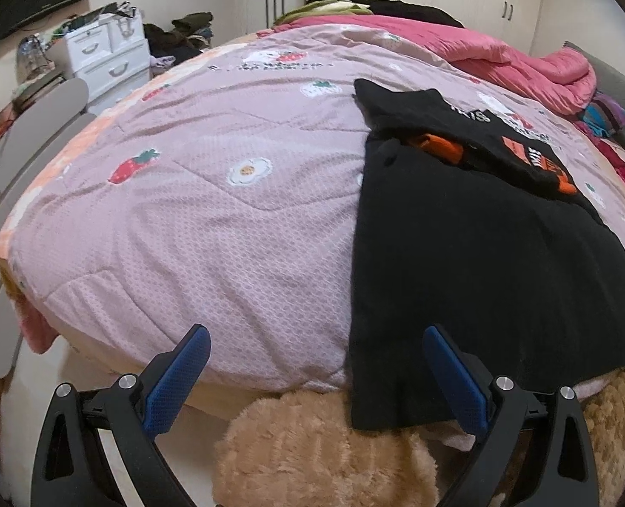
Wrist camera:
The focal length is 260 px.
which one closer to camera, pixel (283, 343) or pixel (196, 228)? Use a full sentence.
Of pixel (283, 343) and pixel (196, 228), the shallower in depth is pixel (283, 343).

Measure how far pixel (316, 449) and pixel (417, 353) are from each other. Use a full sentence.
Taking depth into account, pixel (316, 449) and pixel (417, 353) are 75 mm apart.

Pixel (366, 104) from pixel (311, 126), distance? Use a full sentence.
The Euclidean distance from pixel (366, 104) to pixel (311, 126) measures 90 mm.

